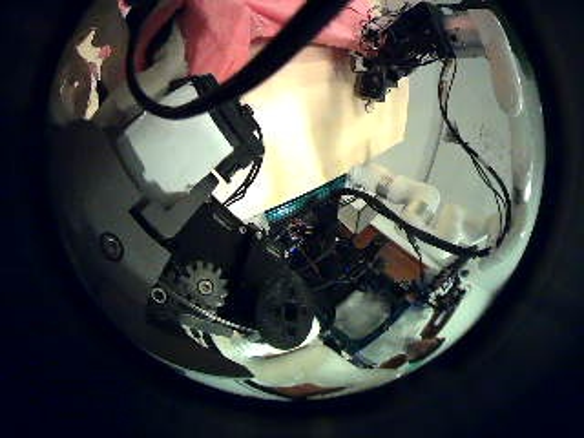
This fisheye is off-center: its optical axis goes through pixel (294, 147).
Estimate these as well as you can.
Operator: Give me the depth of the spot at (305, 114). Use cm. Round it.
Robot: approximately 28cm
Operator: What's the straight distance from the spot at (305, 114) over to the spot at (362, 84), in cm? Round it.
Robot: approximately 17cm
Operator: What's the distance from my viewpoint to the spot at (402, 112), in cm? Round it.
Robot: approximately 51cm
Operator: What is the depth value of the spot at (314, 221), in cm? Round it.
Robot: approximately 57cm
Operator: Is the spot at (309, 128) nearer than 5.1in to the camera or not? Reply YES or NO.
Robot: NO
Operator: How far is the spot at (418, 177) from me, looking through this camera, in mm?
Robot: approximately 894mm
